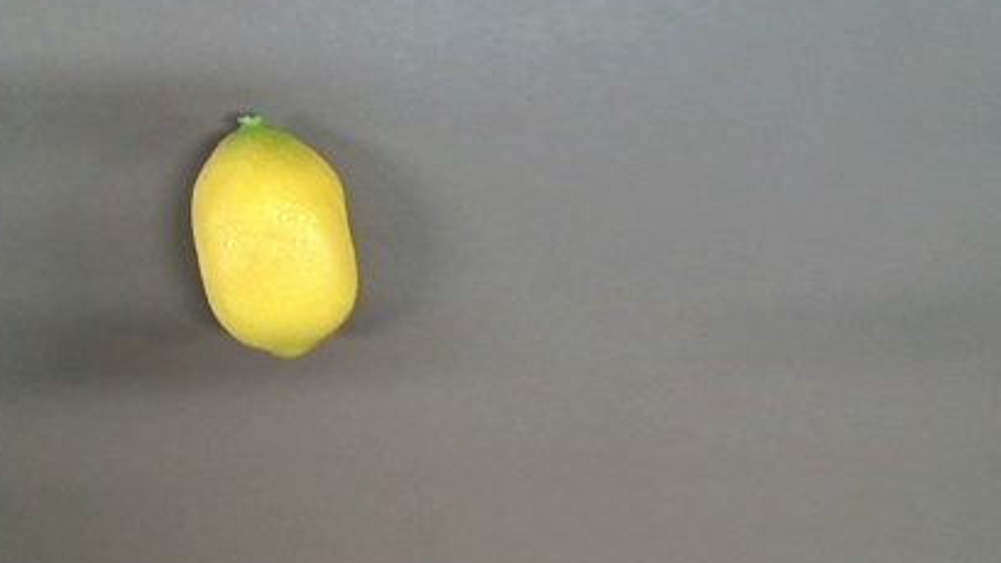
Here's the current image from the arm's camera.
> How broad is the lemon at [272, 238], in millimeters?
around 57 millimeters
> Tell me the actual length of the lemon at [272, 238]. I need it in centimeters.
around 9.4 centimeters
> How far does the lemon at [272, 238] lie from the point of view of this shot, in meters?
around 0.331 meters
